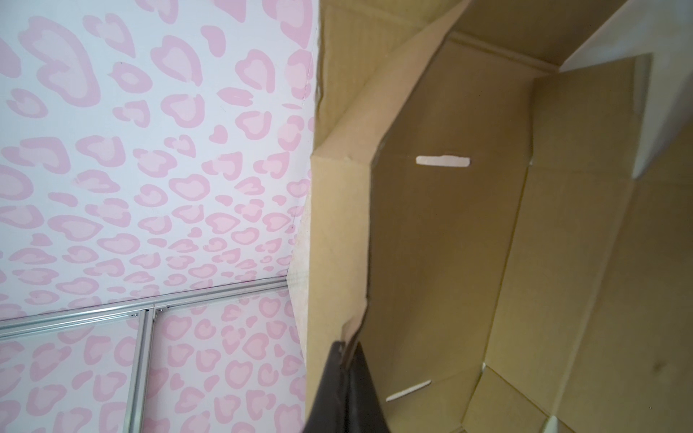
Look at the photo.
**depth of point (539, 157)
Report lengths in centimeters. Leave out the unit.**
18.5

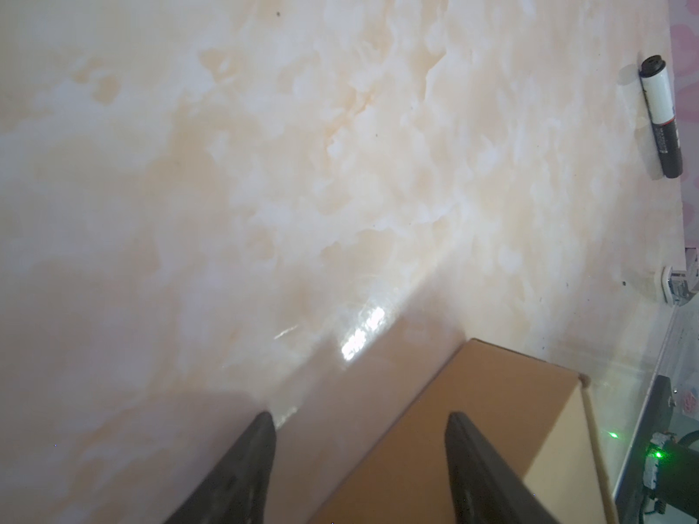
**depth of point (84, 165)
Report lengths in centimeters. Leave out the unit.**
7.2

